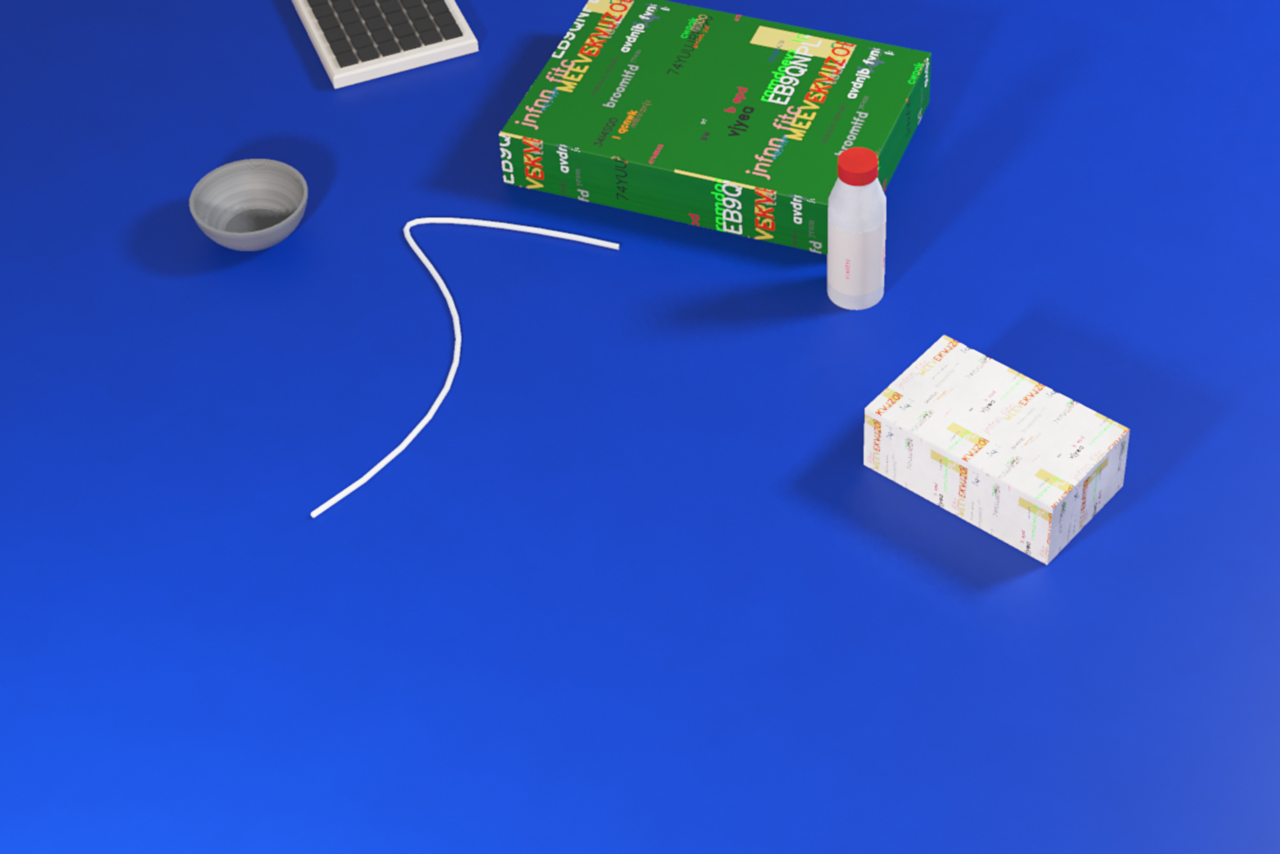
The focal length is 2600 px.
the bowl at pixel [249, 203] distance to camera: 2.12 m
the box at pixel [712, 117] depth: 2.10 m
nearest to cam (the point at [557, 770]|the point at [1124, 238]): the point at [557, 770]
